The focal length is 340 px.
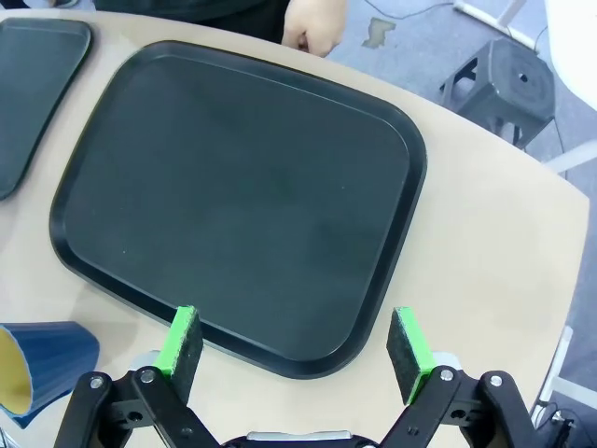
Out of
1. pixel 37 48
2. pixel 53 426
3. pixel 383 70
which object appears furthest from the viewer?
pixel 383 70

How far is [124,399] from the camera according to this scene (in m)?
0.085

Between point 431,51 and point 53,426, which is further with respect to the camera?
point 431,51

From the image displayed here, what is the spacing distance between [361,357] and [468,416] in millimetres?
209

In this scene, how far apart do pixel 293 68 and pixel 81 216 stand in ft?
0.873

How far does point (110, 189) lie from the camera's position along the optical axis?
308 mm

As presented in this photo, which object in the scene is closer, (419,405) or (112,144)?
(419,405)

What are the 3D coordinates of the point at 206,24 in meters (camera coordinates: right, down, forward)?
(-0.118, -0.264, 0.362)

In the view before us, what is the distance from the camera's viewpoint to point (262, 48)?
12.88 inches

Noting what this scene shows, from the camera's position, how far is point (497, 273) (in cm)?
29.9

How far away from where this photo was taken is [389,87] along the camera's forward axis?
1.057 feet

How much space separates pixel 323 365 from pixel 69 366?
230 mm

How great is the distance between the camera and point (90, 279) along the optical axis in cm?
28.5

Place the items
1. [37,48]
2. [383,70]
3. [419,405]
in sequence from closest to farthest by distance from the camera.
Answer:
[419,405]
[37,48]
[383,70]

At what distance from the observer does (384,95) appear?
0.320 metres

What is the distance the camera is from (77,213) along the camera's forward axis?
0.305m

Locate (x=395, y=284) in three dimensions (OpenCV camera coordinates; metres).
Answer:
(0.088, 0.047, 0.299)

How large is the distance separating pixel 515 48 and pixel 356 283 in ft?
3.503

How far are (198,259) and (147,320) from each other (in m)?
0.082

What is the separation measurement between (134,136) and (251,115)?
12.5cm

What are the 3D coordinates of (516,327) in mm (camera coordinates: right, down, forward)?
(227, 99, 292)

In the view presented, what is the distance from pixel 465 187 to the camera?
308 millimetres

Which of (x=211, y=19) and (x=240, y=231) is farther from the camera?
(x=211, y=19)
